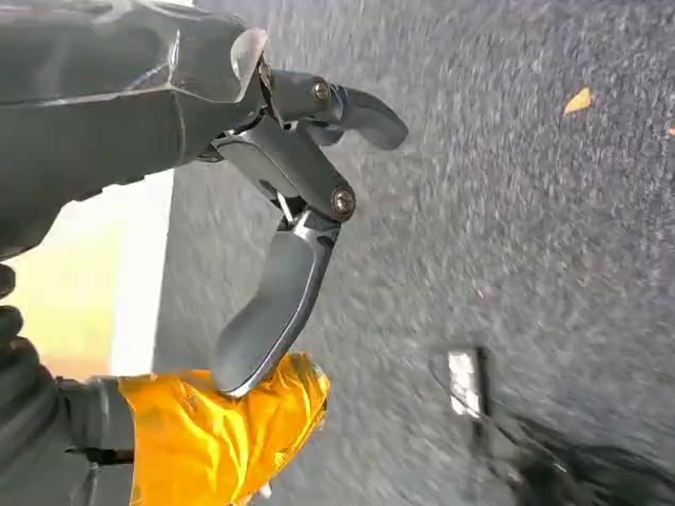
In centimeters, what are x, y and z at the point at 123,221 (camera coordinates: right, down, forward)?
(-62.6, -9.1, 131.1)

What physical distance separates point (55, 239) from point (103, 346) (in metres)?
0.350

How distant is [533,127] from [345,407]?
581 mm

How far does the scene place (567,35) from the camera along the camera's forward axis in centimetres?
61.6

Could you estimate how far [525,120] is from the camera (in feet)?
2.136

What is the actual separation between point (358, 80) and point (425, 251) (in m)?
0.360

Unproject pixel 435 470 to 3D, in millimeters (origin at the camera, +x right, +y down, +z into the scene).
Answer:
(157, 352, 726)

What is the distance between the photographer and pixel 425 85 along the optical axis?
2.501 ft

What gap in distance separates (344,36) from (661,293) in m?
0.695

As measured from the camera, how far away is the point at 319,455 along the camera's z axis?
89.8 cm

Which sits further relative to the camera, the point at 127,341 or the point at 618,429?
the point at 127,341

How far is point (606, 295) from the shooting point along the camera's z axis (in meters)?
0.575

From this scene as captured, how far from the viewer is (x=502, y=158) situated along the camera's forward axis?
0.671 meters

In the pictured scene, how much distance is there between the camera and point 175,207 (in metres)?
1.332

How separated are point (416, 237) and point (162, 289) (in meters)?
0.912

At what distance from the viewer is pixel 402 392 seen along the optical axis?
0.775 meters

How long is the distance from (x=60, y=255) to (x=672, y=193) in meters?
1.347

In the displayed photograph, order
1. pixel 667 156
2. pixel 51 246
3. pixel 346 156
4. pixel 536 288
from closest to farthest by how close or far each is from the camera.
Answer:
pixel 667 156 → pixel 536 288 → pixel 346 156 → pixel 51 246

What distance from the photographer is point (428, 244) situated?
0.751 meters

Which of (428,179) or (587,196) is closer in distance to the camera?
(587,196)

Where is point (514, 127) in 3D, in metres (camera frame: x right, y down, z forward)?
(0.258, -0.184, 0.662)

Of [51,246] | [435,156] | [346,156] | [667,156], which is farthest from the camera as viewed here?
[51,246]

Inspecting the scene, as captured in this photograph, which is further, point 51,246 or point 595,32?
point 51,246
